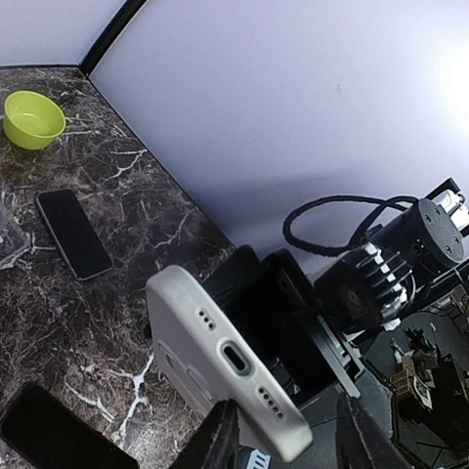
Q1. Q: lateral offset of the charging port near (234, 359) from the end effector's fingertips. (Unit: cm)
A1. left: 1.6 centimeters

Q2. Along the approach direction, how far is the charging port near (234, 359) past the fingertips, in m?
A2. approx. 0.007 meters

